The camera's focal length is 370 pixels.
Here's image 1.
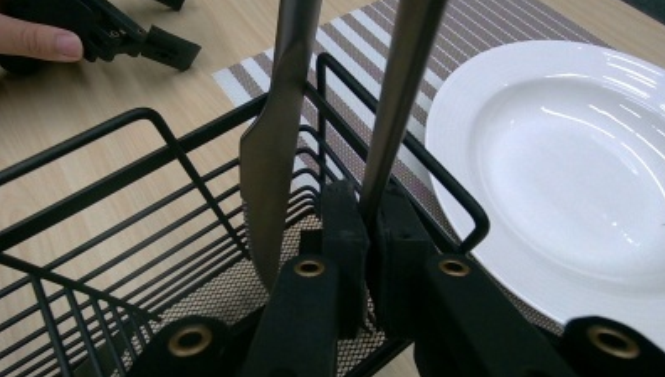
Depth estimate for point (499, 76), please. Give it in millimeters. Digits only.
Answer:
258
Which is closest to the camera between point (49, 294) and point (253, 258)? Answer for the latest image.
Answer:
point (253, 258)
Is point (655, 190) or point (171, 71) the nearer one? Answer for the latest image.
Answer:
point (655, 190)
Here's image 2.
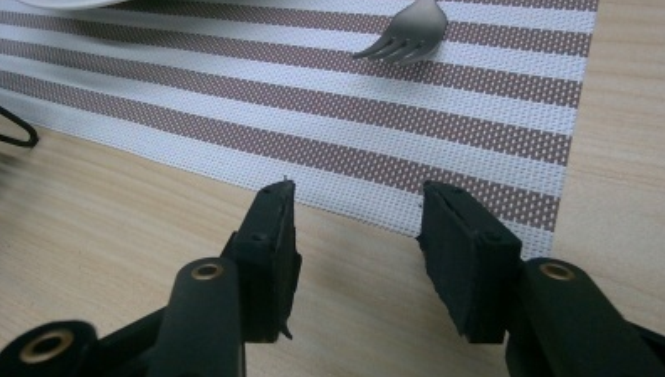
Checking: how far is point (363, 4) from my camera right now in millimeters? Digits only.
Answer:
167
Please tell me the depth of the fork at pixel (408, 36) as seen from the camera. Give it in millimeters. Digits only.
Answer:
146
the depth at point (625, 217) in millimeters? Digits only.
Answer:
107
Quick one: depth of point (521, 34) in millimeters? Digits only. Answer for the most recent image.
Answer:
141
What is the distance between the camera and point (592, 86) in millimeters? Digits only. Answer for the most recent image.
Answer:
126
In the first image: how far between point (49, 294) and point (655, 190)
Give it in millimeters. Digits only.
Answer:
381
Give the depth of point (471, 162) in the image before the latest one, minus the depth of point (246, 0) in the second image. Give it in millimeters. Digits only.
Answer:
45
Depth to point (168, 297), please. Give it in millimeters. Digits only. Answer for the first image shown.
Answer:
204
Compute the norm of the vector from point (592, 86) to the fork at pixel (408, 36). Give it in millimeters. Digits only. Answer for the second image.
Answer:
67
